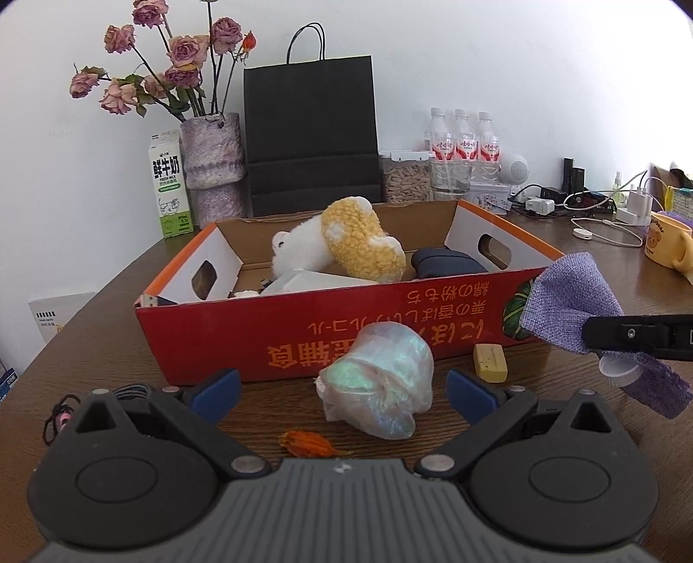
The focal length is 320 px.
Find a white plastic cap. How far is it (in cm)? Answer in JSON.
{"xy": [610, 368], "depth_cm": 13.4}
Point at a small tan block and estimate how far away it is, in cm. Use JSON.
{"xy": [489, 358], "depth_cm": 21.1}
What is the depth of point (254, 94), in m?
0.521
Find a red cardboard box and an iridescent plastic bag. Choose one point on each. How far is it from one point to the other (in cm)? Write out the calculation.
Red cardboard box: at (270, 337), depth ≈ 20.1 cm
Iridescent plastic bag: at (376, 388), depth ≈ 15.1 cm
Offset across the image ≈ 6.5 cm
Depth offset = 20.1 - 15.1 = 5.0 cm
Straight-line distance = √(offset across the image² + depth offset²) = √(6.5² + 5.0²) = 8.2 cm
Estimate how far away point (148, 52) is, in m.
0.510
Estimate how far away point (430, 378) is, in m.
0.160
